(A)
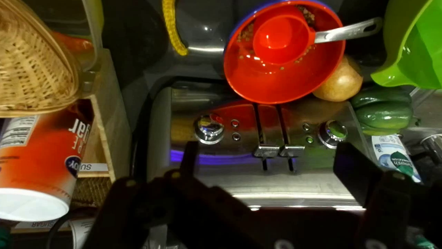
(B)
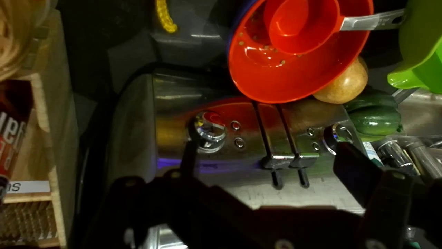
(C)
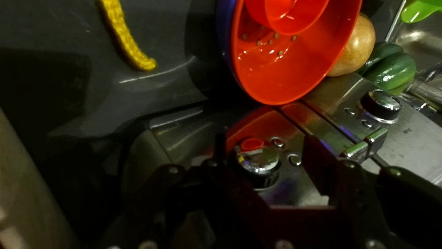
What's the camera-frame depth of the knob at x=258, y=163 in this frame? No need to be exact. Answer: It's 0.15 m away.
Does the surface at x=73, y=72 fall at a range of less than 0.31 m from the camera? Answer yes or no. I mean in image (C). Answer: Yes
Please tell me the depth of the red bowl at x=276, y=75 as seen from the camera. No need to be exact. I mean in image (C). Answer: About 0.24 m from the camera.
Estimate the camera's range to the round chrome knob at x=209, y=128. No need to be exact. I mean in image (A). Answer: Around 0.29 m.
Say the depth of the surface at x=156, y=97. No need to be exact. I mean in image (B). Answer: The camera is 0.23 m from the surface at x=156, y=97.
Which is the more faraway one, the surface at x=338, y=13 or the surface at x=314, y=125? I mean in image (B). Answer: The surface at x=314, y=125 is further away.
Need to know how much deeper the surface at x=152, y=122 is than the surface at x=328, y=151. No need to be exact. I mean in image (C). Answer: The surface at x=152, y=122 is farther by 0.04 m.
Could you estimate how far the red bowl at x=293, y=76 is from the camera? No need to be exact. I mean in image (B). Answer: About 0.29 m from the camera.
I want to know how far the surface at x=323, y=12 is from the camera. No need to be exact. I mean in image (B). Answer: Approximately 0.23 m.
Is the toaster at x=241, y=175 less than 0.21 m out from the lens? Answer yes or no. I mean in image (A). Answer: No
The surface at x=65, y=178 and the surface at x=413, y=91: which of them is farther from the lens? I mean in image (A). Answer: The surface at x=413, y=91 is further away.
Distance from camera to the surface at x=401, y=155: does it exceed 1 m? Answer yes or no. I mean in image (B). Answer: No
